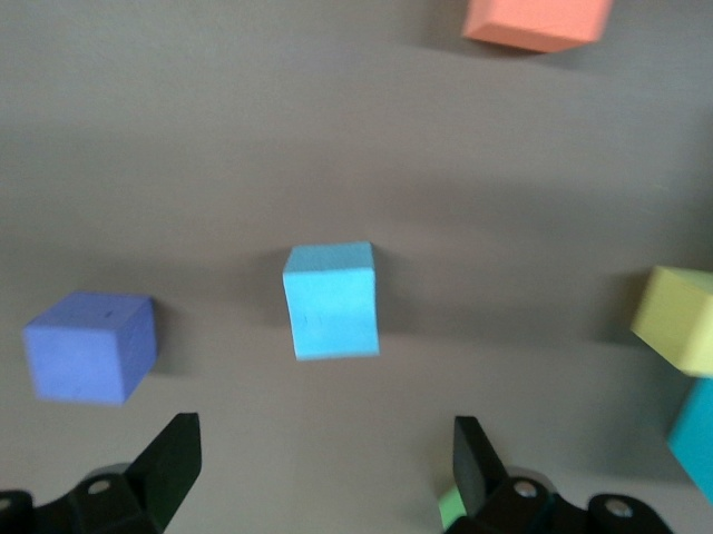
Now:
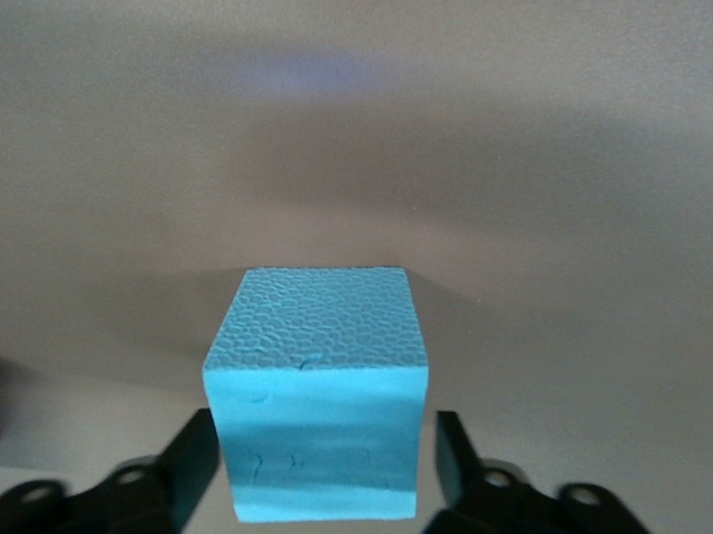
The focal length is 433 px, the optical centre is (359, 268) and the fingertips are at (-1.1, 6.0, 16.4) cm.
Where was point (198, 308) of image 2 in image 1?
[269, 267]
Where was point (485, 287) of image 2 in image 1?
[412, 250]
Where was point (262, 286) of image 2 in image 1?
[301, 250]
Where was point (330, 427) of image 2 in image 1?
[336, 300]
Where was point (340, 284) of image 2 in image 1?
[338, 248]
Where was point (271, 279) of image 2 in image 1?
[305, 248]
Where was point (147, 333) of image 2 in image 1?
[242, 283]
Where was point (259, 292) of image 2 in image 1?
[300, 252]
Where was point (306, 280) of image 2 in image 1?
[322, 248]
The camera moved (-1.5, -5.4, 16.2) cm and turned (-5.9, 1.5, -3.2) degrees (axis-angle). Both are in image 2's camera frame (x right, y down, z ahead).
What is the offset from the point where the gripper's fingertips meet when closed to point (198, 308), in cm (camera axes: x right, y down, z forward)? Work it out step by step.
Match in image 1: (269, 267)
Lens distortion: small
With the camera's turn undone = (269, 267) rotated by (5.9, -1.5, 3.2) degrees = (258, 217)
Disparity in y = 217 - 308 = -91 px
Pixels from centre = 217 - 268 = -51 px
Depth = (focal length * move down - pixels from centre * move ahead) / disparity = (433 * (-5.4) - (-51) * 16.2) / (-91) = (-2338.2 - (-826.2)) / (-91) = -1512 / (-91) = 16.6 cm
Right of the camera = (x - centre x) * depth / focal length = (198 - 359) * 16.6 / 433 = -6.2 cm
Down from the camera = (y - centre y) * depth / focal length = (308 - 268) * 16.6 / 433 = 1.5 cm
Offset = (right, down, depth) - fingertips = (-6.2, 1.5, 16.6) - (-1.1, 6.0, 16.4) = (-5.1, -4.5, 0.2) cm
Between the fingers? no
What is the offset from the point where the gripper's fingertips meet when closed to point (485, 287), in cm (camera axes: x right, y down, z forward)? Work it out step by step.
Match in image 1: (412, 250)
Lens distortion: small
With the camera's turn undone = (412, 250) rotated by (5.9, -1.5, 3.2) degrees = (403, 208)
Disparity in x = 403 - 485 = -82 px
Pixels from centre = 403 - 359 = 44 px
Depth = (focal length * move right - pixels from centre * move ahead) / disparity = (433 * (-1.5) - 44 * 16.2) / (-82) = (-649.5 - 712.8) / (-82) = -1362.3 / (-82) = 16.6 cm
Right of the camera = (x - centre x) * depth / focal length = (485 - 359) * 16.6 / 433 = 4.8 cm
Down from the camera = (y - centre y) * depth / focal length = (287 - 268) * 16.6 / 433 = 0.7 cm
Offset = (right, down, depth) - fingertips = (4.8, 0.7, 16.6) - (-1.1, 6.0, 16.4) = (5.9, -5.3, 0.2) cm
Between the fingers? no
